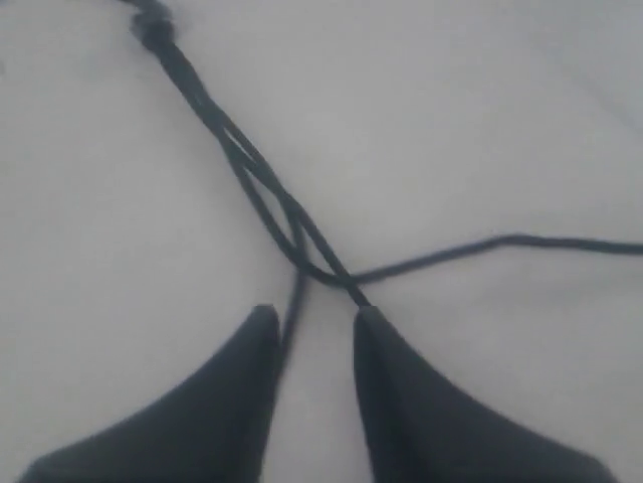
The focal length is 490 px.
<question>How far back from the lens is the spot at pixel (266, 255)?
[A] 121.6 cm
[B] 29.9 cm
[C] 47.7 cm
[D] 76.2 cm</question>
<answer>B</answer>
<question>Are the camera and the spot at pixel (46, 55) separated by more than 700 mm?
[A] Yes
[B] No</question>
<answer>B</answer>
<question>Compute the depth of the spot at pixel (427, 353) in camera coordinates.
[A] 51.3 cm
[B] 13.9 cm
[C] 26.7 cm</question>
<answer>C</answer>
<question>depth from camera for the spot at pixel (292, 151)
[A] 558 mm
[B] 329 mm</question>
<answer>B</answer>
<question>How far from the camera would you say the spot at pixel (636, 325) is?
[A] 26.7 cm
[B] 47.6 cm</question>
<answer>A</answer>
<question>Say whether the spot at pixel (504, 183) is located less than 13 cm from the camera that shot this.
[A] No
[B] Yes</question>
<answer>A</answer>
